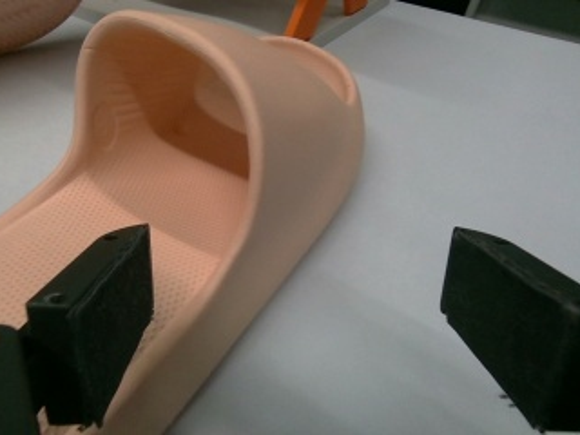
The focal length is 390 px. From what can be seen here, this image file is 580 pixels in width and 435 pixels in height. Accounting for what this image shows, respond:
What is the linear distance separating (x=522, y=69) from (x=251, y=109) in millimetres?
295

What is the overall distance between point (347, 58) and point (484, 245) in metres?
0.258

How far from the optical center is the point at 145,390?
0.301 ft

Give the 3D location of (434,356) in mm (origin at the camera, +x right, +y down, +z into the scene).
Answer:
(52, 50, 146)

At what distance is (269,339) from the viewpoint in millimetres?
143

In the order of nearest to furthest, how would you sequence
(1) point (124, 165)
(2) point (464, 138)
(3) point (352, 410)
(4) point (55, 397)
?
(4) point (55, 397) → (3) point (352, 410) → (1) point (124, 165) → (2) point (464, 138)

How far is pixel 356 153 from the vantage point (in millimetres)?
197

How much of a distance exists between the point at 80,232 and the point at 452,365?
5.59 inches

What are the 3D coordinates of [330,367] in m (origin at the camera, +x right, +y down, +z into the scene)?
(0.014, 0.052, 0.139)

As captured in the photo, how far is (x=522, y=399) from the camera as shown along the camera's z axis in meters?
0.077

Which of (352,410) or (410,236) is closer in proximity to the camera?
(352,410)

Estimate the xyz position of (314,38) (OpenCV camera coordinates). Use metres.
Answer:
(0.019, -0.141, 0.313)

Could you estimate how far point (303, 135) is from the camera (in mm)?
146

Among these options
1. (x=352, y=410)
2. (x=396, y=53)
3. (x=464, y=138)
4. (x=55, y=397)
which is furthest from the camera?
(x=396, y=53)

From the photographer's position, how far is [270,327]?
0.482ft

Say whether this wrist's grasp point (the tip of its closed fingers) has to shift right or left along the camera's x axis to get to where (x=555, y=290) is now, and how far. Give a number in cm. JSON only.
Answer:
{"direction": "right", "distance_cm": 4.6}

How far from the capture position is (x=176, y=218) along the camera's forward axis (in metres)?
0.158

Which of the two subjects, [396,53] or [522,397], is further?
[396,53]

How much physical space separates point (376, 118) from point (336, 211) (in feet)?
0.318

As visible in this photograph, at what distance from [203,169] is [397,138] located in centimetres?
12.1

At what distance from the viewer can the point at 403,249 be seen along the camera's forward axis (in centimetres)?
18.0

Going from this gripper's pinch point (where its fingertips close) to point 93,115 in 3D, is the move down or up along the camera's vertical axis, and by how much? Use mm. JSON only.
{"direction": "up", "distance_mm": 50}

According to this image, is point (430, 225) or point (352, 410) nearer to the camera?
point (352, 410)

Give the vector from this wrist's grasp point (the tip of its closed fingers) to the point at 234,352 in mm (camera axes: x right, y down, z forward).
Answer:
(-19, 40, 26)

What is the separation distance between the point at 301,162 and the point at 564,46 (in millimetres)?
356

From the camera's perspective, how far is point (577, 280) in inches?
7.04

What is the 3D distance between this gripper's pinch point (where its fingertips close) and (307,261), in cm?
5.8
